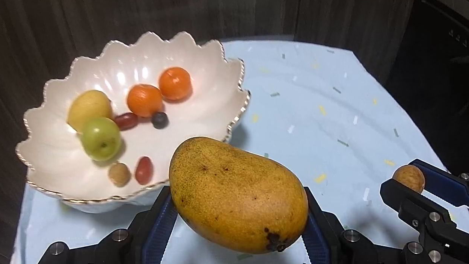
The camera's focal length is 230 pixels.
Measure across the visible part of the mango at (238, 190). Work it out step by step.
Physical span: about 4.3 cm
Edge pixels: (219, 244), (252, 153)
Span in pixels = sqrt((252 - 219)^2 + (244 - 153)^2) = 97 px
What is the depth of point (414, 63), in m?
0.56
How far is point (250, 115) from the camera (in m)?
0.30
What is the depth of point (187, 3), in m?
0.47
